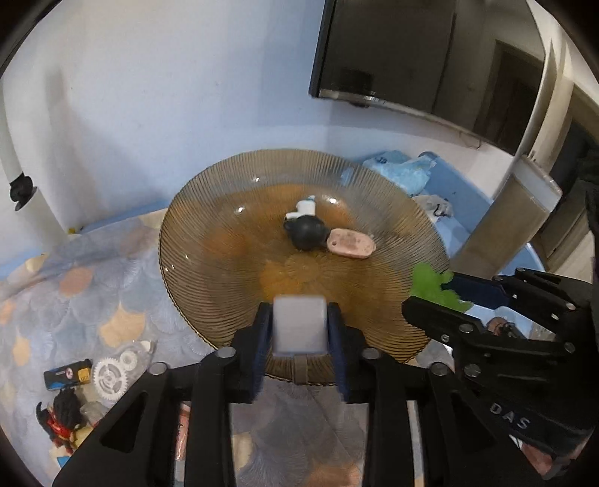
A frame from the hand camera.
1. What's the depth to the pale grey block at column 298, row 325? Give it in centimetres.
About 10.4 centimetres.
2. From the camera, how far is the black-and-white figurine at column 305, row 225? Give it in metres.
Approximately 0.253 metres.
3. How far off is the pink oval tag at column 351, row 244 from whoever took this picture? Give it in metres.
Depth: 0.262 metres.
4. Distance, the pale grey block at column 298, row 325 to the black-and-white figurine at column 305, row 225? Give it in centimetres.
Roughly 16.2 centimetres in a straight line.
